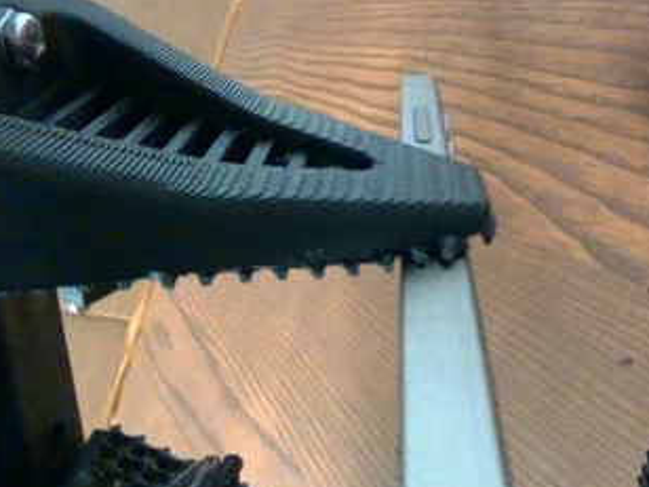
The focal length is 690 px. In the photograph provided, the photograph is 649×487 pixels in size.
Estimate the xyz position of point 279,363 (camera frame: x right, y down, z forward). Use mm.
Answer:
(-28, 82, 471)

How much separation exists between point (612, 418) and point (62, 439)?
0.174m

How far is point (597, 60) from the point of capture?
0.269 meters

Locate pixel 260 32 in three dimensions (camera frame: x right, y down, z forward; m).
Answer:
(-0.057, -0.198, 0.660)

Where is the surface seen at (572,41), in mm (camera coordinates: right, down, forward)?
(108, -88, 286)

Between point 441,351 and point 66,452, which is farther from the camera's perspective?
point 66,452

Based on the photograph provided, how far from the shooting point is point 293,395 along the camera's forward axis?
44.2cm

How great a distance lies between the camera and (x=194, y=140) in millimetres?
88

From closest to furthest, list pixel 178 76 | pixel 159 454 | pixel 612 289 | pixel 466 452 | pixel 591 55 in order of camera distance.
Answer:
1. pixel 466 452
2. pixel 178 76
3. pixel 159 454
4. pixel 612 289
5. pixel 591 55

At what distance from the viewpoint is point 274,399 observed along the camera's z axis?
18.20 inches

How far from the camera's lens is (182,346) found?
2.147 feet

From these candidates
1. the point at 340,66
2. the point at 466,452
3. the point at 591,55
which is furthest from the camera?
the point at 340,66

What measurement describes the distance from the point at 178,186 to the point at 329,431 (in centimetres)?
34.4

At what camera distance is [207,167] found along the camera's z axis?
0.072m

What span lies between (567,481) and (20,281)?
0.222 metres

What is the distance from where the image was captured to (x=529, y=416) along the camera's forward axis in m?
0.260

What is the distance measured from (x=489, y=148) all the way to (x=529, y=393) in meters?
0.119

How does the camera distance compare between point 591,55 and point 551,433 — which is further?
point 591,55

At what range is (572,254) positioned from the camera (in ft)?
0.851

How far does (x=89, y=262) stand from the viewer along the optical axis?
2.68 inches

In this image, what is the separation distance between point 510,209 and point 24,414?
22.2 centimetres

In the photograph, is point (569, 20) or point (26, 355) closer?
point (26, 355)
